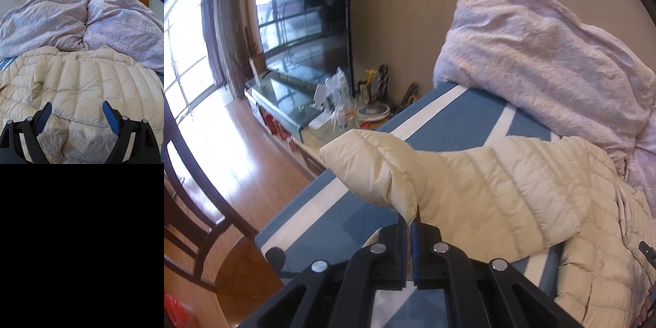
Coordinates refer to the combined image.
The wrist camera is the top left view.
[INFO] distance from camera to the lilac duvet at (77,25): 25 centimeters
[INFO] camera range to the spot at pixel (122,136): 5 centimeters
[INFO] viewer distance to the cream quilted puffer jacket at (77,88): 15 centimeters
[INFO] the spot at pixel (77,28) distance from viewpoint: 25 centimeters
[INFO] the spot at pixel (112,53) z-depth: 23 centimeters
